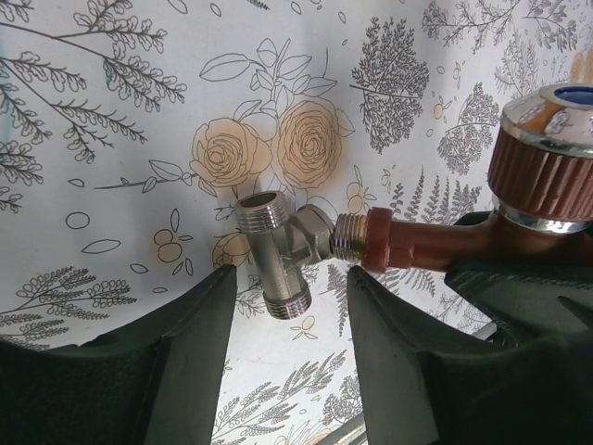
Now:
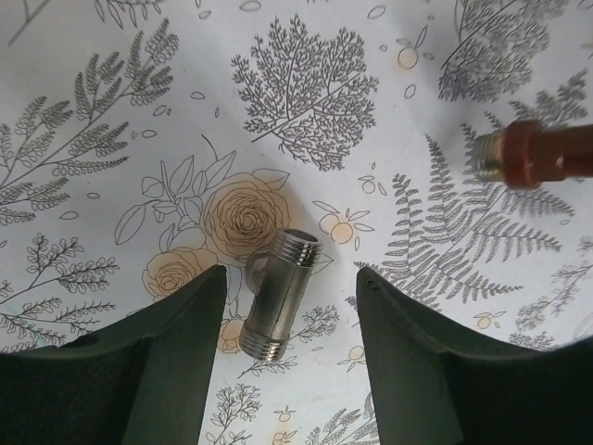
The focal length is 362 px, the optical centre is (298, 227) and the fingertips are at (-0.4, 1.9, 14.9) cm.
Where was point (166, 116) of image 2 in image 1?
[315, 8]
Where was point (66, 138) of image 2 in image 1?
out of view
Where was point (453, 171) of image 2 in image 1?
[421, 204]
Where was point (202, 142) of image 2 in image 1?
[323, 53]
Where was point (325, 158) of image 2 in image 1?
[376, 138]
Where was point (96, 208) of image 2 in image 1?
[209, 23]
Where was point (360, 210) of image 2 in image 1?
[372, 194]
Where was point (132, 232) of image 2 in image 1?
[222, 76]
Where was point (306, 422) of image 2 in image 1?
[232, 386]
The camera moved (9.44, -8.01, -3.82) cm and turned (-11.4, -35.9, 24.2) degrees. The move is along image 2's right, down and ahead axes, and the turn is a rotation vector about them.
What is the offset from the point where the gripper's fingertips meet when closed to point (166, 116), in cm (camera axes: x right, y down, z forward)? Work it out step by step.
Same point in image 1: (315, 8)
Lens distortion: small
Without the rotation = (315, 8) rotated by (11.4, 35.9, -24.2) degrees = (442, -198)
Disparity in y = -198 - 116 = -314 px
Pixels from centre = -198 - 227 = -425 px
Depth = (focal length · move down - pixels from centre · move ahead) / disparity = (362 · (-8.01) - (-425) · (-3.82)) / (-314) = (-2899.62 - 1623.5) / (-314) = -4523.12 / (-314) = 14.4 cm
Right of the camera = (x - centre x) · depth / focal length = (166 - 298) · 14.4 / 362 = -5.3 cm
Down from the camera = (y - centre y) · depth / focal length = (116 - 227) · 14.4 / 362 = -4.4 cm
From the fingertips = (right, down, depth) - fingertips = (-5.3, -4.4, 14.4) - (-0.4, 1.9, 14.9) = (-4.9, -6.3, -0.5) cm
Would the fingertips close on that exact spot? no
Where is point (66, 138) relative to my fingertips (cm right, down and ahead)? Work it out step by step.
Same point in image 1: out of view, so can't triangulate
Estimated depth ≈ 13.9 cm
Right of the camera ≈ -9.1 cm
Down from the camera ≈ -3.5 cm
From the fingertips = (right, down, depth) - fingertips = (-9.1, -3.5, 13.9) - (-0.4, 1.9, 14.9) = (-8.7, -5.4, -1.0) cm
Would the fingertips close on that exact spot? no
